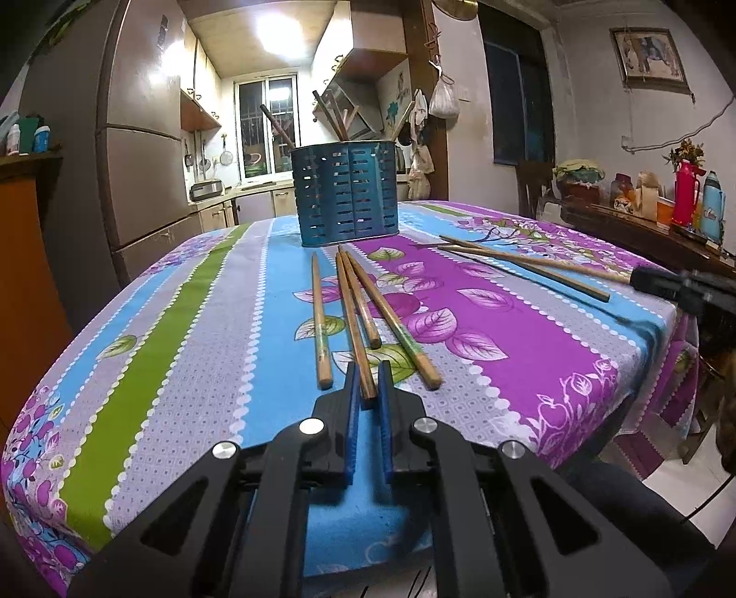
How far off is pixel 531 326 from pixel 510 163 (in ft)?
6.04

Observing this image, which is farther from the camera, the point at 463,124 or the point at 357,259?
the point at 463,124

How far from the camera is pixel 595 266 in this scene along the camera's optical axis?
0.25 meters

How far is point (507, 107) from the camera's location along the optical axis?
139.6 cm

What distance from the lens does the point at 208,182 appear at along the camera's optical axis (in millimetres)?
2446

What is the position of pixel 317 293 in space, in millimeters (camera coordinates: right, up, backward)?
(-42, 9, -226)

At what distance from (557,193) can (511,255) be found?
2.02 meters

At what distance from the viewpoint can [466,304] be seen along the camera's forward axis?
19.9 centimetres

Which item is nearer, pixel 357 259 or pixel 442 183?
pixel 357 259

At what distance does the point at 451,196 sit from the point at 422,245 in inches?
51.05

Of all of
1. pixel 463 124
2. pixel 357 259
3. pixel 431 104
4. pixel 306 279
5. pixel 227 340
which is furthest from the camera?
pixel 463 124

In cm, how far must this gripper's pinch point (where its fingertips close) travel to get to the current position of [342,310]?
8.2

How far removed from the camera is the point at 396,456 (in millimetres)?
70

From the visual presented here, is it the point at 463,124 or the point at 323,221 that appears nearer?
the point at 323,221

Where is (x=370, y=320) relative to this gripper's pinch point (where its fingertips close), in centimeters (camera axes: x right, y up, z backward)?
(0.1, 2.5, -5.2)

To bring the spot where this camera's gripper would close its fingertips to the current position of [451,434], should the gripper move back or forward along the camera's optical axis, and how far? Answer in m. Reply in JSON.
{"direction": "back", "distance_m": 0.058}

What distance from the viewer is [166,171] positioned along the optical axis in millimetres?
749

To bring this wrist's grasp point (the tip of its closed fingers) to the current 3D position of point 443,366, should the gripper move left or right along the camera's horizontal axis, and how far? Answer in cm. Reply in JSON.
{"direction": "right", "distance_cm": 3.8}

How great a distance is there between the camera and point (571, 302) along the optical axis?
18.7cm

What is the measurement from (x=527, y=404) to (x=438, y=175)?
1565 millimetres

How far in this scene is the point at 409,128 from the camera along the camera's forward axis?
1.37 metres

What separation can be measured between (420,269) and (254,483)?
0.778 ft

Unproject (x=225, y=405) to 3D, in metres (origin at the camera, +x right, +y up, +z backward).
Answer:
(-0.071, -0.050, -0.121)

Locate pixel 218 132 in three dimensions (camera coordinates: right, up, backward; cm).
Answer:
(-178.8, 203.2, -253.2)

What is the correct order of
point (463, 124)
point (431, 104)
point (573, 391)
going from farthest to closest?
1. point (463, 124)
2. point (431, 104)
3. point (573, 391)

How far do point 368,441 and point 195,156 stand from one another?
11.681 feet

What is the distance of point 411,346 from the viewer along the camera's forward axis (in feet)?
0.50
